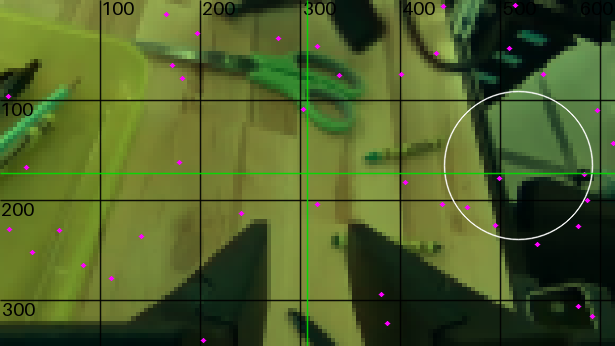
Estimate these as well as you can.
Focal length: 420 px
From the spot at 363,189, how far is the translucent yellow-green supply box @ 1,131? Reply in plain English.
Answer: Going straight from the spot at 363,189 to the translucent yellow-green supply box @ 1,131 covers 24.2 centimeters.
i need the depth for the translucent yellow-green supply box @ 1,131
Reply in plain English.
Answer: Along the camera's viewing axis, the translucent yellow-green supply box @ 1,131 is 22.8 centimeters out.
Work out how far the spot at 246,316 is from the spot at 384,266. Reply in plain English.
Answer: The segment joining the spot at 246,316 and the spot at 384,266 has a length of 2.8 centimeters.
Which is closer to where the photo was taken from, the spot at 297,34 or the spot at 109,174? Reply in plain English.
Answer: Looking at the spot at 297,34 and the spot at 109,174, what sits nearer the lens is the spot at 109,174.
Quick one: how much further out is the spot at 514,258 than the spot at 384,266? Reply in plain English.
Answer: The difference in camera distance, the spot at 514,258 minus the spot at 384,266, is 27.3 centimeters.
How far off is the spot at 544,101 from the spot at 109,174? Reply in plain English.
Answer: The distance of the spot at 109,174 from the spot at 544,101 is about 262.6 centimeters.
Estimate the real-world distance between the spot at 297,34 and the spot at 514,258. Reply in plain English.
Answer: The actual distance between the spot at 297,34 and the spot at 514,258 is close to 26.5 centimeters.
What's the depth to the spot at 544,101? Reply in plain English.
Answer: The spot at 544,101 sits 241.0 centimeters from the camera.
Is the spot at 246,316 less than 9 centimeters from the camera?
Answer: Yes.
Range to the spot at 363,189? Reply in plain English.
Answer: From the viewpoint of this photo, the spot at 363,189 is 32.3 centimeters away.
